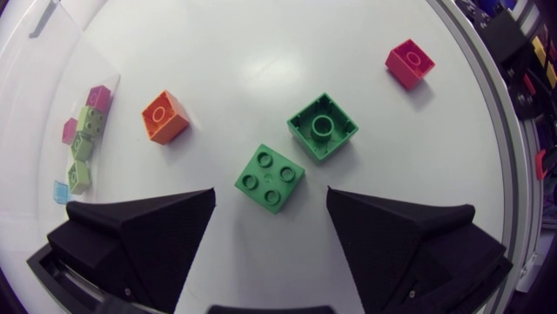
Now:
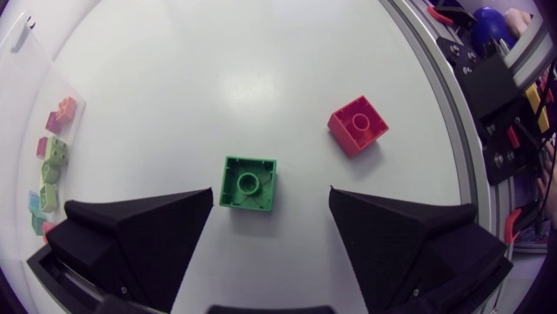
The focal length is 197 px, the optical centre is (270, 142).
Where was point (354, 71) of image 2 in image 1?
[394, 25]
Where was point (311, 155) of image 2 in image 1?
[376, 89]
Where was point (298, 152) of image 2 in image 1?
[365, 86]
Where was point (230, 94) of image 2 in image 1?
[291, 42]
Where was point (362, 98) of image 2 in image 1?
[410, 40]
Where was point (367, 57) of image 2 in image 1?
[401, 15]
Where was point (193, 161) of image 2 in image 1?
[265, 101]
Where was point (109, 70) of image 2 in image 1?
[145, 41]
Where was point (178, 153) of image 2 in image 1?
[247, 95]
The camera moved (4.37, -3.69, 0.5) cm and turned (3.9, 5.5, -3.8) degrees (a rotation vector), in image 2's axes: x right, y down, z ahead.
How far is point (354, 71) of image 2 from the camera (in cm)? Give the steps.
Same point in image 1: (394, 25)
Lens distortion: too large to triangulate
Estimated depth ≈ 16.6 cm
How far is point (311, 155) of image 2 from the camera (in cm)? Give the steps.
Same point in image 1: (376, 89)
Lens distortion: too large to triangulate
Estimated depth ≈ 14.2 cm
